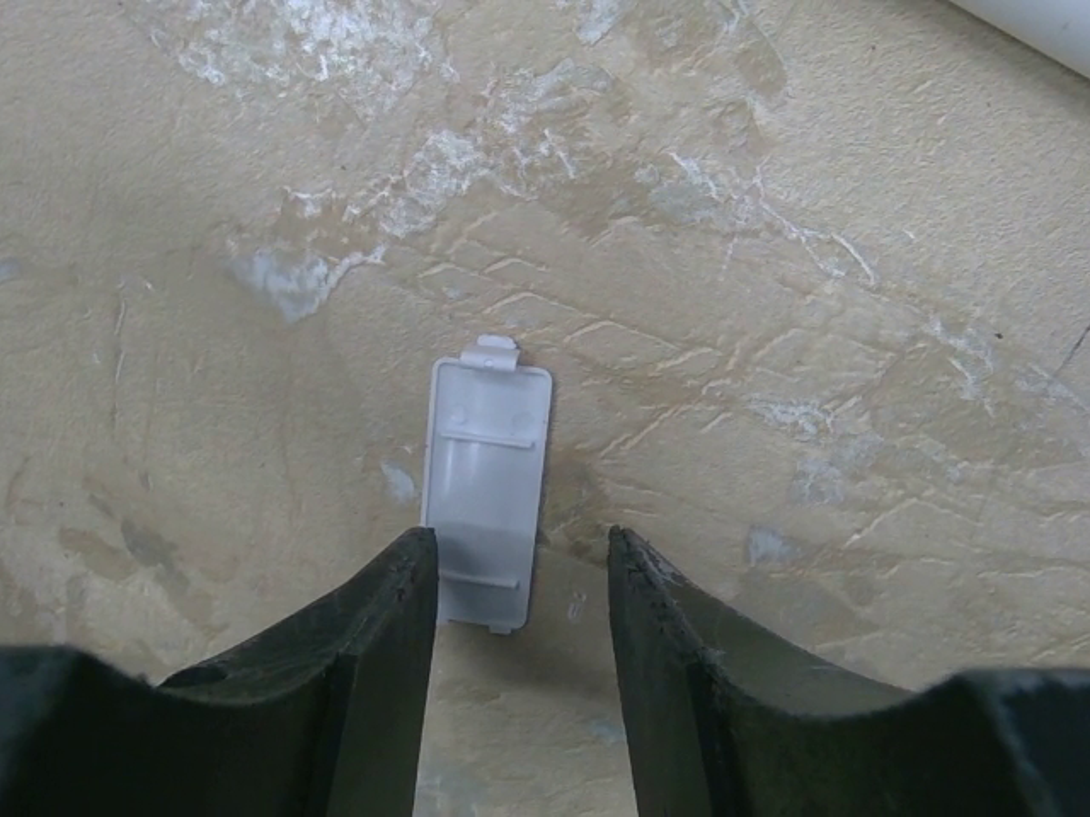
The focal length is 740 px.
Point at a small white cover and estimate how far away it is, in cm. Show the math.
Pixel: (489, 400)
Endpoints: (467, 620), (497, 336)
Apparent size = sqrt((497 - 467)**2 + (620 - 336)**2) = 286 px
Real size ~ 6.1 cm
Depth = focal length * real size / apparent size = 740 * 6.1 / 286 = 15.8 cm
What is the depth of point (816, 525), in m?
0.147
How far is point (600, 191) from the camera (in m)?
0.139
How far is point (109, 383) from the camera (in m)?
0.157
